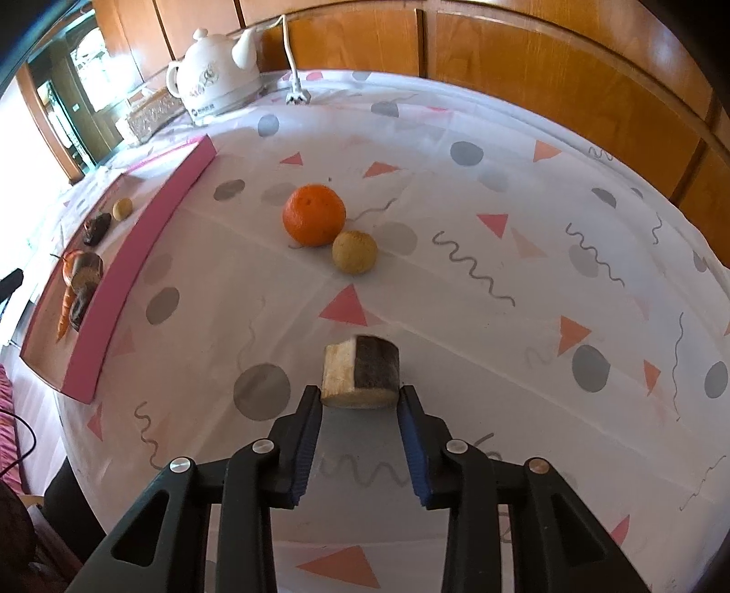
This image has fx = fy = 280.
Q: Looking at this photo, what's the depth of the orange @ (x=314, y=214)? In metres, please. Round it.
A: 0.15
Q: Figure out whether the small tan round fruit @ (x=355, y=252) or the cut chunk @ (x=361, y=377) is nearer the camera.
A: cut chunk
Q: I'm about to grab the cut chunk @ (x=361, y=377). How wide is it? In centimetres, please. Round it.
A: 3
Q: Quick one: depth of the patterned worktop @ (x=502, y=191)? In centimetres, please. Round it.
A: 19
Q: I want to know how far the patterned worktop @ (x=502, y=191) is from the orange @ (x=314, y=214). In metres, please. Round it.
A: 0.15
